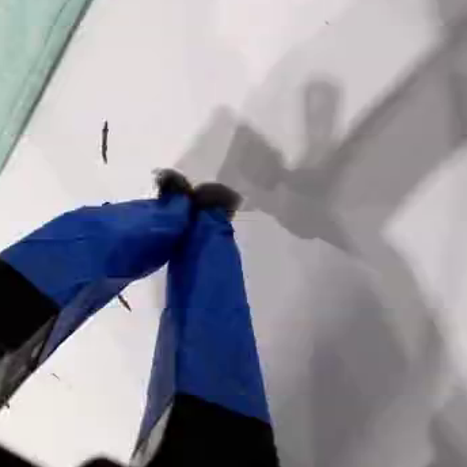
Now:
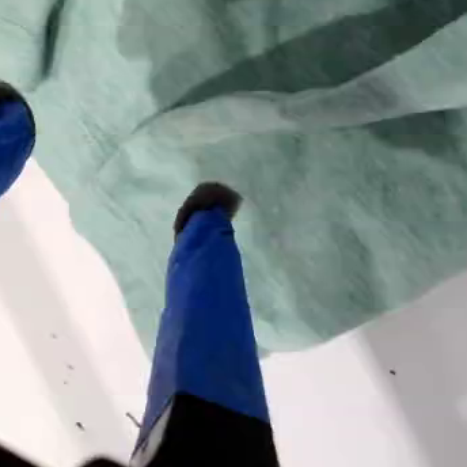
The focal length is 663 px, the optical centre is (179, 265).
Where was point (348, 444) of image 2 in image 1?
[6, 226]
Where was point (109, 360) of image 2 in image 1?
out of view
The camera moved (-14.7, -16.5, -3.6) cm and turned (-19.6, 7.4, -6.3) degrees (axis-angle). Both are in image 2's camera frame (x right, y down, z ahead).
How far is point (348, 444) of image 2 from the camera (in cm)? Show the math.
Match in image 1: (6, 226)
Lens distortion: small
Corrected for the turn = (6, 226) rotated by (19.6, -7.4, 6.3) degrees = (-91, -51)
Shift in y = -51 − 444 = -495 px
Pixels from centre = -51 − 265 = -316 px
Depth = (focal length × move down − pixels from centre × move ahead) ÷ shift = (663 × (-16.5) − (-316) × (-3.6)) ÷ (-495) = (-10939.5 − 1137.6) ÷ (-495) = -12077.1 ÷ (-495) = 24.4 cm
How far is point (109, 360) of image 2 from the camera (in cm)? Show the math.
Match in image 1: out of view, so can't triangulate
Depth ≈ 29.0 cm
